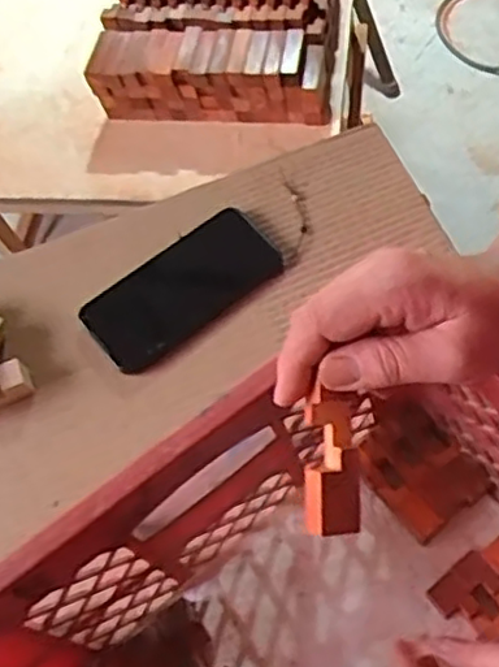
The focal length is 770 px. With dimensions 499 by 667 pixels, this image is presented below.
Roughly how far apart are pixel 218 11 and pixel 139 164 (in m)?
0.236

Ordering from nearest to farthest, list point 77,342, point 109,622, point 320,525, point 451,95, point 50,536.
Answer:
1. point 320,525
2. point 50,536
3. point 109,622
4. point 77,342
5. point 451,95

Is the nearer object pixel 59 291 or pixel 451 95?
pixel 59 291

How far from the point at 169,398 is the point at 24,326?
0.142 m

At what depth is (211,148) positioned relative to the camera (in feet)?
3.376

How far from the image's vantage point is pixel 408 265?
1.136 ft

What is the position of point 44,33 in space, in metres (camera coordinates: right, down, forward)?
(-0.302, -0.457, 1.200)

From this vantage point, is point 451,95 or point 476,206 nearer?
point 476,206

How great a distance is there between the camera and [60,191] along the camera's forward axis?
3.345 ft

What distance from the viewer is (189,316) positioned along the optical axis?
2.146 feet

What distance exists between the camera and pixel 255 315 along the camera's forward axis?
650mm

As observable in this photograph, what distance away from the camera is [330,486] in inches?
14.36

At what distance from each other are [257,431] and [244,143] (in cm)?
65.2

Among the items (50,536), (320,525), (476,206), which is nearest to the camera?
(320,525)

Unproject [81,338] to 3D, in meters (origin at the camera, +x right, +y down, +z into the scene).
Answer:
(-0.133, 0.001, 0.667)

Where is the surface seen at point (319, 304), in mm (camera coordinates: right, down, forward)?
(34, -14, 360)

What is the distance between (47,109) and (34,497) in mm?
661

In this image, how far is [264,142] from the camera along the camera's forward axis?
102.3 centimetres

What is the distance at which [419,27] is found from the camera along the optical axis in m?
1.884

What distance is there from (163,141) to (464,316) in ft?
2.549

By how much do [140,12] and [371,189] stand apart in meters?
0.532

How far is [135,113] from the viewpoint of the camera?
1054mm

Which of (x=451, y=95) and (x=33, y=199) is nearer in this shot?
(x=33, y=199)
